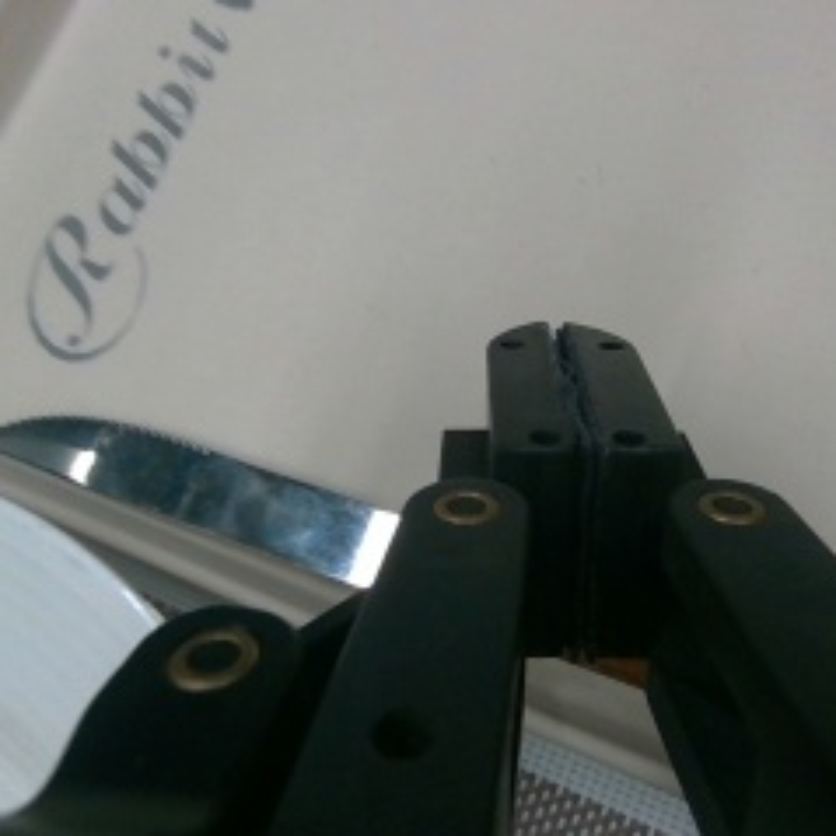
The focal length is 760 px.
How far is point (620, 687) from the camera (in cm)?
11.3
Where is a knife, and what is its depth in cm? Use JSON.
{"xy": [194, 491], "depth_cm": 14.2}
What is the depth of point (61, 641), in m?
0.109
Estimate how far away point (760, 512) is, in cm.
7.7
